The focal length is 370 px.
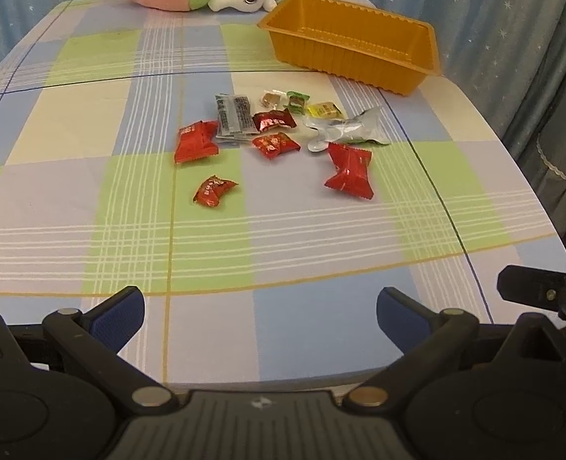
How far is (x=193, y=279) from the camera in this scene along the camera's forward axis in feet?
1.019

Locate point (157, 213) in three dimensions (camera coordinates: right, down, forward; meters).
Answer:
(-0.121, -0.015, 0.346)

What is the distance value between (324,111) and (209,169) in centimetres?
17.4

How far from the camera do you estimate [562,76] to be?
101.2 centimetres

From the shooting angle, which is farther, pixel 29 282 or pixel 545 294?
pixel 29 282

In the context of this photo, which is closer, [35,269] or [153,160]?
[35,269]

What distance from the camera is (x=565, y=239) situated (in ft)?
4.355

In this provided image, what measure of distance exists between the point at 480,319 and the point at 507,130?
140.0 cm

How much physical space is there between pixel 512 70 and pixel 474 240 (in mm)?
1187

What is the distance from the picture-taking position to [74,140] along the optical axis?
39.3 centimetres

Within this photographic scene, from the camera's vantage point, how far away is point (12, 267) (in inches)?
11.22

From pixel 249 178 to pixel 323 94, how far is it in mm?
202

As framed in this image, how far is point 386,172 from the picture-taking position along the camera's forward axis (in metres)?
0.417

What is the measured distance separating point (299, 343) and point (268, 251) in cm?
9.0

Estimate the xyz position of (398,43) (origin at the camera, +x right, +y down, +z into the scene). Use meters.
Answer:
(0.219, -0.339, 0.601)

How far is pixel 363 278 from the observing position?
1.079 ft

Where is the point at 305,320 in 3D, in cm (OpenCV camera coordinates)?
(1.9, 7.4, 30.0)

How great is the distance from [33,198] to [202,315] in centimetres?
23.1

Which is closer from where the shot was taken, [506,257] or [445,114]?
[506,257]

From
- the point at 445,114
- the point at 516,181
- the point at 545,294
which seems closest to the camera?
the point at 545,294

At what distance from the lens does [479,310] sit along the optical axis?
31.7 cm

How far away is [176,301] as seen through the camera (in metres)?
0.296

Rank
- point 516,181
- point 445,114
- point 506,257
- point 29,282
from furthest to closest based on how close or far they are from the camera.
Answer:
point 445,114 > point 516,181 > point 506,257 > point 29,282
